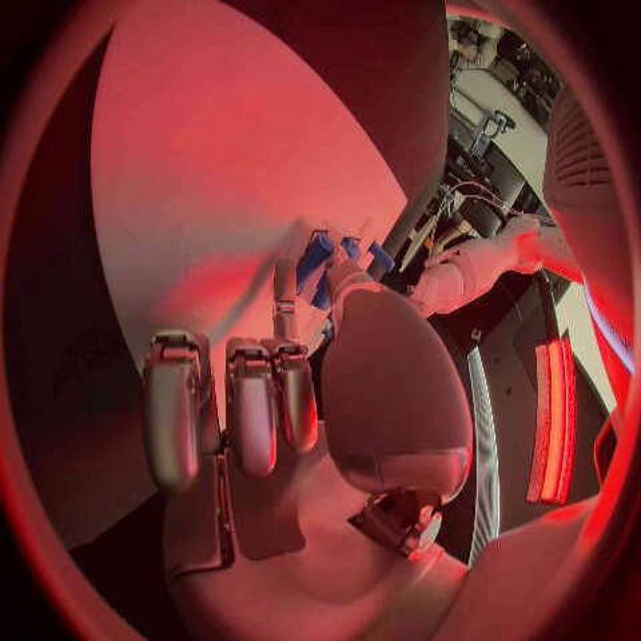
Depth to pixel <302, 250>, please.
14 cm.
Please tell me the depth of pixel <457, 337> as seen from the camera.
259 cm.
Compute the depth of pixel <188, 230> in camera coordinates.
6 cm.
